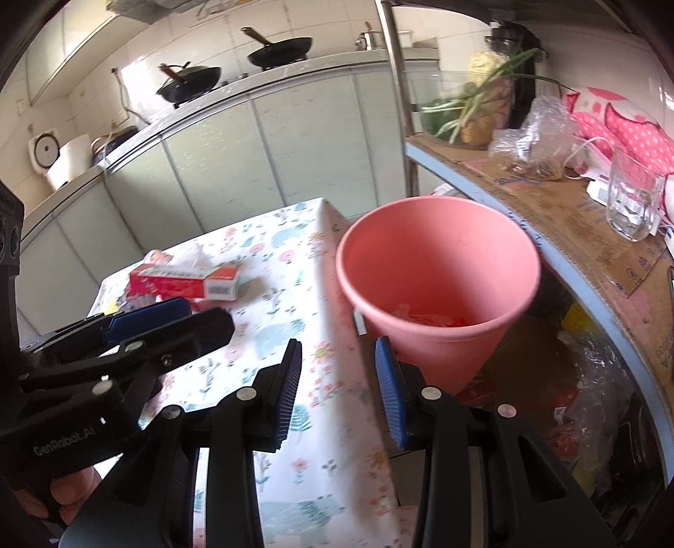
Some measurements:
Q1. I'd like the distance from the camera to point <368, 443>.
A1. 14.6cm.

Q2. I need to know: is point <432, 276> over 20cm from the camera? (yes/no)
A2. Yes.

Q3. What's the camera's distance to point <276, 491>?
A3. 12.6cm.

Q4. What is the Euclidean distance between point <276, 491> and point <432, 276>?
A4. 36.2cm.

